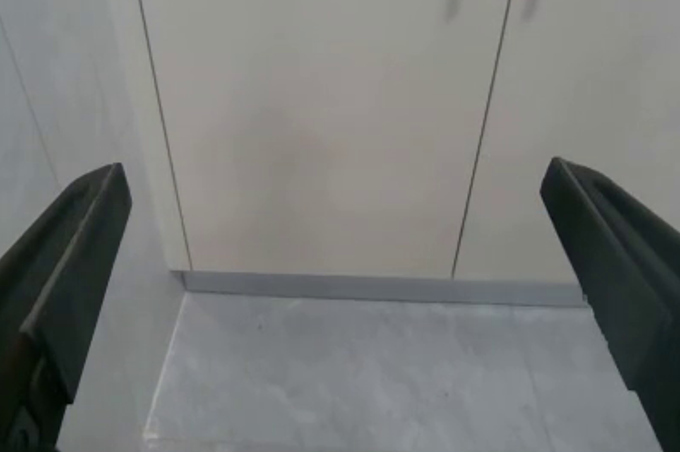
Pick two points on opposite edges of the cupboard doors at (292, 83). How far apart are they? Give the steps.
Actual span ≈ 37.3 cm
Opposite edges: (158, 83), (490, 83)
Span in pixels = 490 - 158 = 332 px
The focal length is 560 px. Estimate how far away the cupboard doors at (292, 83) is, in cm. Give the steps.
Depth = focal length * actual span / span in pixels = 560 * 37.3 / 332 = 62.9 cm
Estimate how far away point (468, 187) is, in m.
0.71
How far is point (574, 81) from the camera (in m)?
0.61
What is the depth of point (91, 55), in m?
0.55
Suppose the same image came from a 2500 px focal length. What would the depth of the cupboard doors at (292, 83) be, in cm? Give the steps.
Depth = focal length * actual span / span in pixels = 2500 * 37.3 / 332 = 280.9 cm
